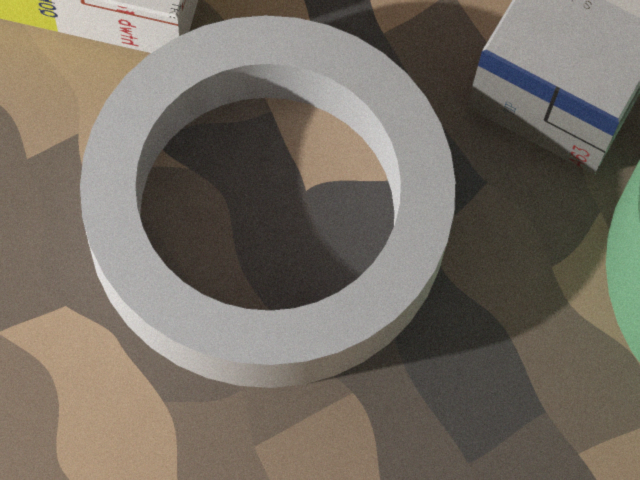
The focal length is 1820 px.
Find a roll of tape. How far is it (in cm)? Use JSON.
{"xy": [280, 73], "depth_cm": 53.9}
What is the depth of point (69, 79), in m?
0.556
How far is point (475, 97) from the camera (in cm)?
54.7
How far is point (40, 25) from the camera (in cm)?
55.9
